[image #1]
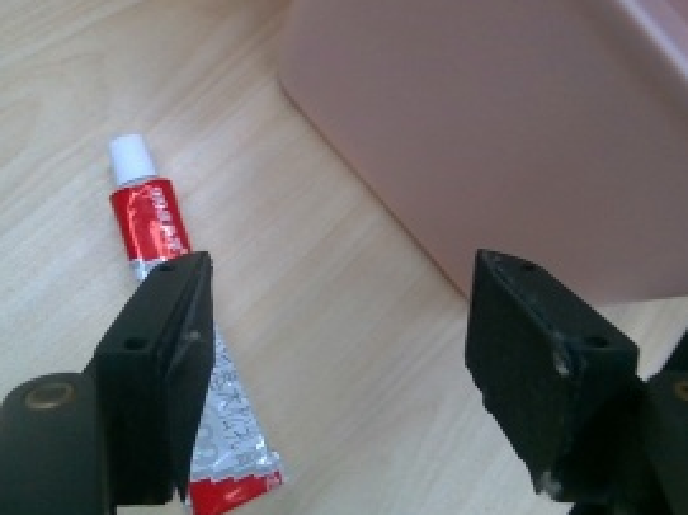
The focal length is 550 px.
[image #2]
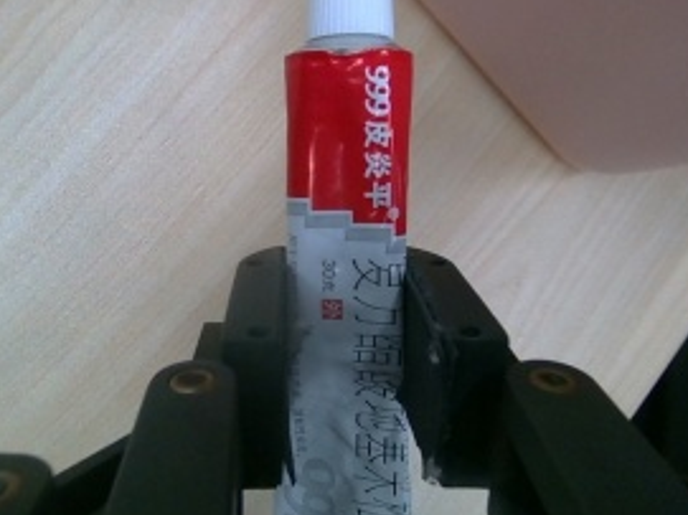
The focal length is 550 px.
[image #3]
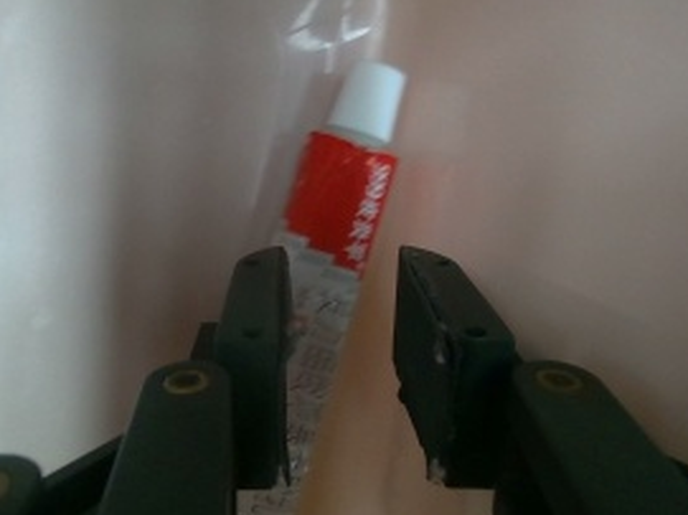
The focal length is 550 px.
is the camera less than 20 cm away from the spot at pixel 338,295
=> Yes
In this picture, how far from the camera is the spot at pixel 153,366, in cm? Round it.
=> Roughly 13 cm from the viewpoint.
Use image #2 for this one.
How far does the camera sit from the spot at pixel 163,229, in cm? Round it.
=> Estimated at 15 cm.
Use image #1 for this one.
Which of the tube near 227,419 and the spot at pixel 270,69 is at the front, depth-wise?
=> The tube near 227,419, by the look of it.
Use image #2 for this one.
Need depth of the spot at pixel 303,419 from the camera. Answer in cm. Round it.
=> I'd estimate 10 cm.
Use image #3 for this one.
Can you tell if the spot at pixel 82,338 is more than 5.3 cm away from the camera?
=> Yes
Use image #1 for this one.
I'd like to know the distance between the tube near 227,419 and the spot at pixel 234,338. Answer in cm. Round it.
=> 3 cm
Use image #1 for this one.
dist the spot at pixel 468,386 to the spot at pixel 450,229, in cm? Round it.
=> approx 7 cm
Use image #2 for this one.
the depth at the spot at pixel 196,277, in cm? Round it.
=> Its depth is about 16 cm.
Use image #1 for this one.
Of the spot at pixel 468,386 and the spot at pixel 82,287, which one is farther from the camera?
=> My answer is the spot at pixel 468,386.
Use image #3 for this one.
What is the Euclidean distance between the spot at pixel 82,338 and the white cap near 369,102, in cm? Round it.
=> About 8 cm.
